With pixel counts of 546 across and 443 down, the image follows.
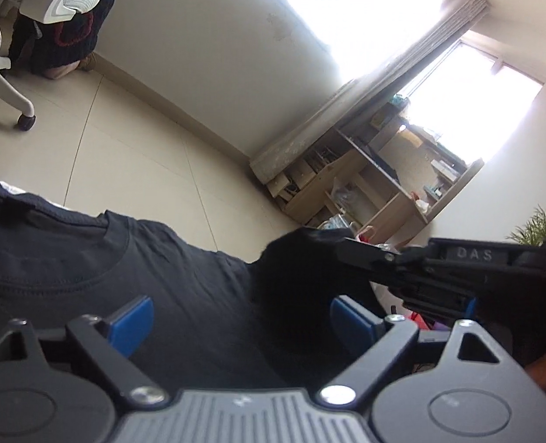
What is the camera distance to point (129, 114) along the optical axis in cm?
142.6

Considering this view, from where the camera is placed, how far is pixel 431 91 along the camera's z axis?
7.440ft

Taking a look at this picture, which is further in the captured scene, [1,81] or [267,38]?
[267,38]

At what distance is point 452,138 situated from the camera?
1982mm

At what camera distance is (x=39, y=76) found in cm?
97.6

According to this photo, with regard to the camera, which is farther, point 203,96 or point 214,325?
point 203,96

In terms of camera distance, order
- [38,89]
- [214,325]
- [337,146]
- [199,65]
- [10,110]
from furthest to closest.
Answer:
[337,146] → [199,65] → [38,89] → [10,110] → [214,325]

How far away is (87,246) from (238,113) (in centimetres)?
200.9

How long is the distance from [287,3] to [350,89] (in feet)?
2.329

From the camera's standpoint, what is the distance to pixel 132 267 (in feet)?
0.587

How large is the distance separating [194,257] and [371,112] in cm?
240.6

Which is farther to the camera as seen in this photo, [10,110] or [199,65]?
[199,65]

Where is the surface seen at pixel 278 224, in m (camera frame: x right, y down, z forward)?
(0.035, 0.017, 1.958)

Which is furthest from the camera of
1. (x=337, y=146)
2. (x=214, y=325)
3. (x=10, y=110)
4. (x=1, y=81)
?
(x=337, y=146)

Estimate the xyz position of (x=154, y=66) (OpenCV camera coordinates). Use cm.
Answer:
(-66.2, -90.0, 165.1)

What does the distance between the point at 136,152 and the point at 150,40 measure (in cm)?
82.1

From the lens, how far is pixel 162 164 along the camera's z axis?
1.328m

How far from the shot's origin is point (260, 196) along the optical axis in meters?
2.089

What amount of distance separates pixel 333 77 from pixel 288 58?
1.239ft

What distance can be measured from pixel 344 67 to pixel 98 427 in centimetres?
239.5

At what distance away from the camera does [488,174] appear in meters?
1.648

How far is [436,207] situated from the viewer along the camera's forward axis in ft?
5.833

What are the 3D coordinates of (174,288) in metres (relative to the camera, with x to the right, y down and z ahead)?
(-0.060, 0.042, 0.194)
